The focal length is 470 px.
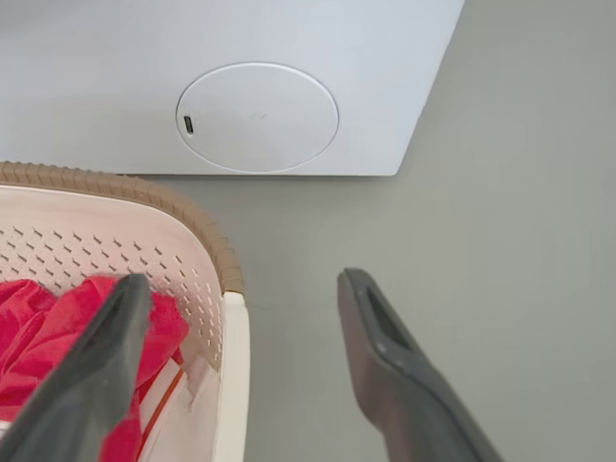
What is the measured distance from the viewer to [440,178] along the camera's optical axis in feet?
1.29

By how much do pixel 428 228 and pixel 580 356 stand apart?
0.13 meters

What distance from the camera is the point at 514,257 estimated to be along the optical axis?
37.2 cm

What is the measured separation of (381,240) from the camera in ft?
1.21

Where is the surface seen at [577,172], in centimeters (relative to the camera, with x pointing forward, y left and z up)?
(41.1, -21.3, 4.7)

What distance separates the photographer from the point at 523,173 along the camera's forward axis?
1.331 ft

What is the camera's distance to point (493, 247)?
1.227 ft

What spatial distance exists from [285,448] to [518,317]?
18.5cm

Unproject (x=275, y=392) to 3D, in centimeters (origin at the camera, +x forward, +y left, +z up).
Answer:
(30.6, 2.2, -10.6)

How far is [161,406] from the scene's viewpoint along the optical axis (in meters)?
0.26

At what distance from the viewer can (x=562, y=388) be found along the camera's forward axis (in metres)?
0.33

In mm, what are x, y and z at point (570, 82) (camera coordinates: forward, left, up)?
(452, -228, 130)

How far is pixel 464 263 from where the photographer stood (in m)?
0.37

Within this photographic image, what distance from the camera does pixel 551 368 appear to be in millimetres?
334
